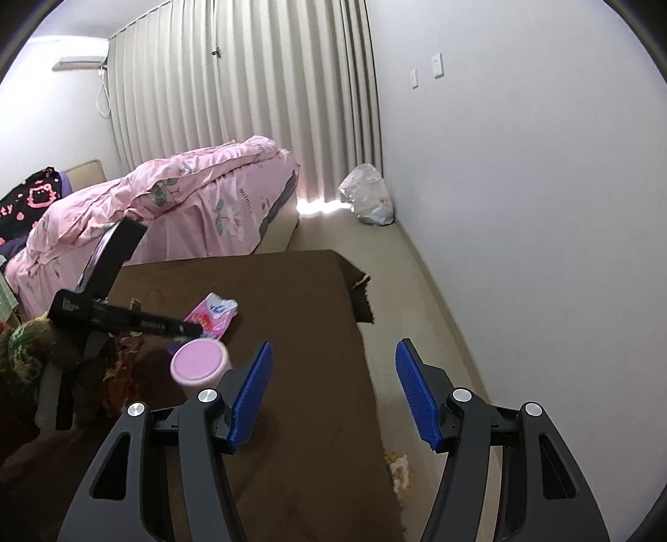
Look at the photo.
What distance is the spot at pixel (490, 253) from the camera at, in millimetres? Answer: Around 620 mm
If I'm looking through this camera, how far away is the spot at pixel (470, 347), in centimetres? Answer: Around 76.5 cm
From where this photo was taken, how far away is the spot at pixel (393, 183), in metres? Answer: Around 1.761 m
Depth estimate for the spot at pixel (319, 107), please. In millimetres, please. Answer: Around 1868 mm
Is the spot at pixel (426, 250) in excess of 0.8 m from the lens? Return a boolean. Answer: True
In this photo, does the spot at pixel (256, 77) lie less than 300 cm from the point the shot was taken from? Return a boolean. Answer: True
